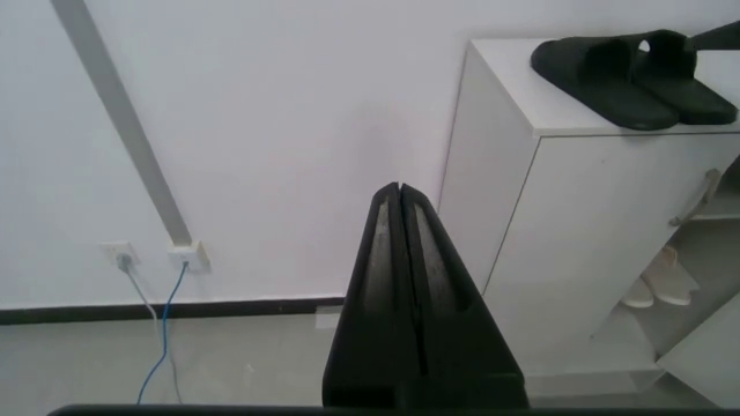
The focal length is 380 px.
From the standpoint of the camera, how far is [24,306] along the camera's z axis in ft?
2.801

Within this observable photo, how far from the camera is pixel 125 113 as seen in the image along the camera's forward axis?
55.7cm

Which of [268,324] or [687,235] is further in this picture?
[268,324]

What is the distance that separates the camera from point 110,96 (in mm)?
536

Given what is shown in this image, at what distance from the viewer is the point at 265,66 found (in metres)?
0.529

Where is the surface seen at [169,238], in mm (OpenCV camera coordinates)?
(-369, 49, 722)

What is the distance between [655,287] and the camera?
648 millimetres

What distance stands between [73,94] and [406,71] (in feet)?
1.558

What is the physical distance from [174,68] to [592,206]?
0.558m

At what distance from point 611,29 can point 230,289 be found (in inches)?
33.48

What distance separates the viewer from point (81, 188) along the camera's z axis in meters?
0.645

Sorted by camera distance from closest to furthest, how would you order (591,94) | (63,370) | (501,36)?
(591,94), (501,36), (63,370)

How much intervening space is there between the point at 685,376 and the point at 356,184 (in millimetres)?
728

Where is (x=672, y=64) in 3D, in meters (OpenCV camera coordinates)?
(0.337, -0.162, 0.401)

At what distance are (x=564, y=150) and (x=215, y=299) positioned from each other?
79.3cm

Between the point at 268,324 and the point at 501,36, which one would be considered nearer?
the point at 501,36

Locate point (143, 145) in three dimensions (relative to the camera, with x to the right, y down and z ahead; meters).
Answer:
(-0.344, -0.107, 0.593)

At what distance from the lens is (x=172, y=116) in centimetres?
56.9

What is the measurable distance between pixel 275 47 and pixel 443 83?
0.244 m

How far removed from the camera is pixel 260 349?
867 mm

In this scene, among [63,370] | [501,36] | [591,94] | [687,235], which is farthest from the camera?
[63,370]

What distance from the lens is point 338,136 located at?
1.997ft

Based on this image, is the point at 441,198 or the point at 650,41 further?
the point at 441,198
